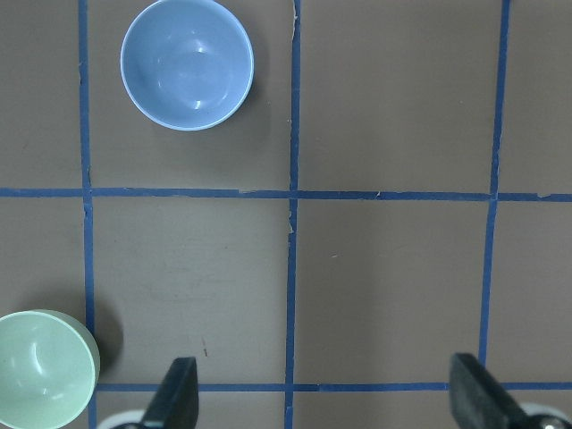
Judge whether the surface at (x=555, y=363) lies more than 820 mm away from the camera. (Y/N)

N.

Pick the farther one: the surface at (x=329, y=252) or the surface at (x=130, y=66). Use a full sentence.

Depth comparison of the surface at (x=329, y=252) and the surface at (x=130, y=66): the farther is the surface at (x=329, y=252).

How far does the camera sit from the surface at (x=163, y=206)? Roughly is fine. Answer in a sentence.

The distance from the camera to the surface at (x=163, y=206) comes out to 487 mm.

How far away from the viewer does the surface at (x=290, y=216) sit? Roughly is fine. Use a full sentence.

The surface at (x=290, y=216) has a depth from the camera of 492 mm.

